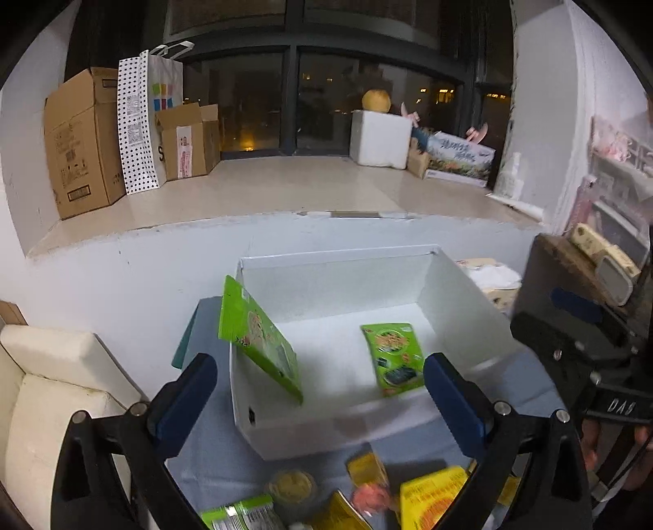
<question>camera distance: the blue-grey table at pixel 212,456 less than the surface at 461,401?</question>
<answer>Nope</answer>
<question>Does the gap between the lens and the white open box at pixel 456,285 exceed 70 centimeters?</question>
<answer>Nope</answer>
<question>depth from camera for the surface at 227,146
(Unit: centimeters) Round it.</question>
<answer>75 centimeters</answer>
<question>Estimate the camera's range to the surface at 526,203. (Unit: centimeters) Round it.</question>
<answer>55 centimeters</answer>
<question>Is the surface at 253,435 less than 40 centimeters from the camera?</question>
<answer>Yep</answer>
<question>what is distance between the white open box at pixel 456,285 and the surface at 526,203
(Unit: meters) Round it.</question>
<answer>0.56 meters</answer>
